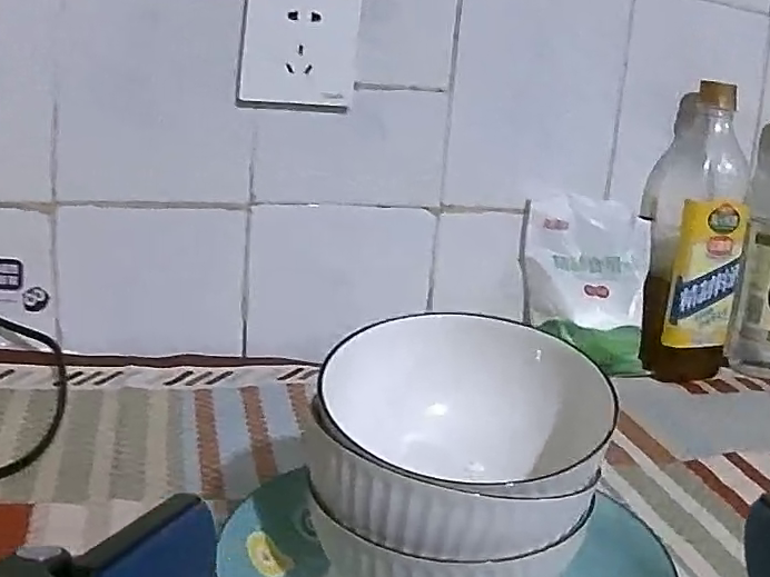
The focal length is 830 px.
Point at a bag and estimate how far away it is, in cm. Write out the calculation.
Position in the image: (582, 245)
Edges: (526, 281), (642, 287)
Apparent span = √((642 - 526)² + (287 - 281)²) = 116 px
True span ≈ 10.0 cm
Depth = focal length · true span / apparent span = 830 · 10.0 / 116 = 71.6 cm
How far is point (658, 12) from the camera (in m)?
0.669
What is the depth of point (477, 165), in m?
0.660
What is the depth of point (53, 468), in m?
0.448
